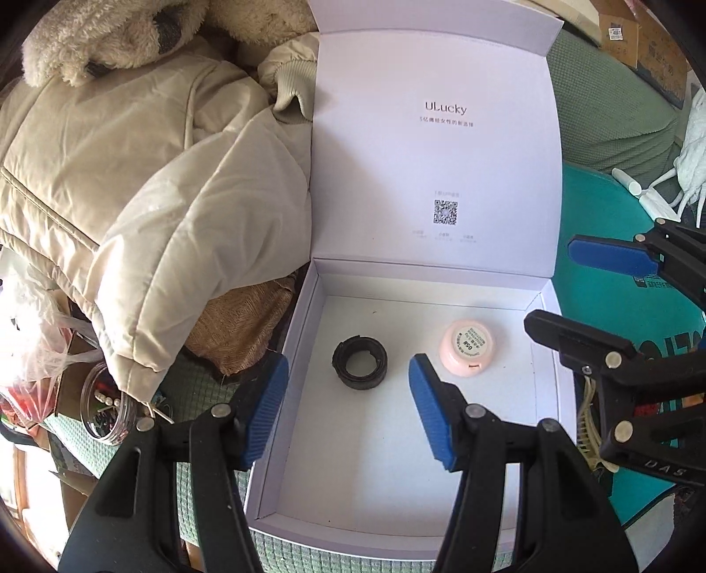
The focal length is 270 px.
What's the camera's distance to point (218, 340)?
Somewhere near 219 mm.

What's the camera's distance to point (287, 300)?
Somewhere near 236 mm.

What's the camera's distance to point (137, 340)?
Somewhere near 104 mm.

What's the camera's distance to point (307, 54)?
Somewhere near 182 mm.

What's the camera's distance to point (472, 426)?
Somewhere near 68 mm.

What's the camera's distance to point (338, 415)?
Somewhere near 186 mm.

